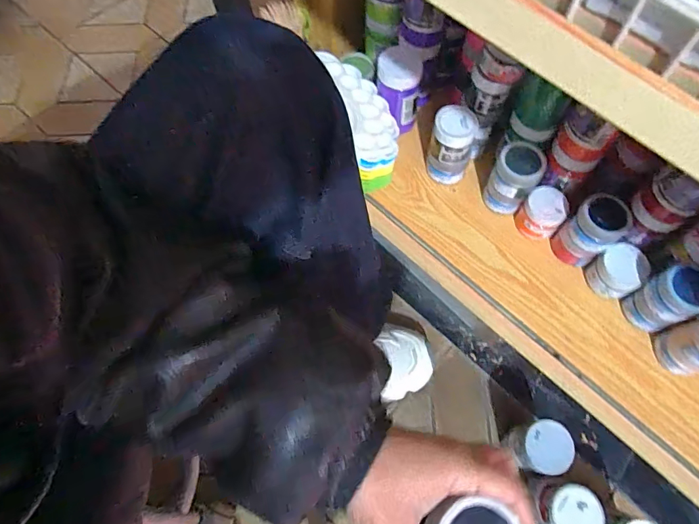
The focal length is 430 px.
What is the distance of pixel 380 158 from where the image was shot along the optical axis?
0.574 m

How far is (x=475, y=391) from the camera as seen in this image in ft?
2.085

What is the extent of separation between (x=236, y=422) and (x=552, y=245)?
19.68 inches

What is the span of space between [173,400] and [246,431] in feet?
0.148

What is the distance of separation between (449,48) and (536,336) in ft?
1.352

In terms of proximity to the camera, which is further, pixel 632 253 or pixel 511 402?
pixel 511 402

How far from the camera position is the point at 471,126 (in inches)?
21.88

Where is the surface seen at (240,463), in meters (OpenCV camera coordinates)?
(-0.058, 0.110, 0.243)

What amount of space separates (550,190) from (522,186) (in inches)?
1.85

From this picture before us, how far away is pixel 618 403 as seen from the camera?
0.512 meters

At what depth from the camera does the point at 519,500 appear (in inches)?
9.86

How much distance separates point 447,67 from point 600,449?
593 mm

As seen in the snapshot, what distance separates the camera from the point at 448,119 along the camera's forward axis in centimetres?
55.0

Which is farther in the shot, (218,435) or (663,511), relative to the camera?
(663,511)

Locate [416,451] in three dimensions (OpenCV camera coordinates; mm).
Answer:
(40, 111, 252)

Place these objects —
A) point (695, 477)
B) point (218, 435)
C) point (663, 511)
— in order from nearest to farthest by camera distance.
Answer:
point (218, 435), point (695, 477), point (663, 511)

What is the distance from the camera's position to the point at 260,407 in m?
0.239

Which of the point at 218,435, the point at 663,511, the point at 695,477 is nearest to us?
the point at 218,435

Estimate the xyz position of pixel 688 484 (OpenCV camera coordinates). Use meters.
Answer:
(0.404, 0.266, 0.482)

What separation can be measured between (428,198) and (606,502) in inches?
18.98

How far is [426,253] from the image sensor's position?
61.5cm

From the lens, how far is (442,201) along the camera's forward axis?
62.4 cm
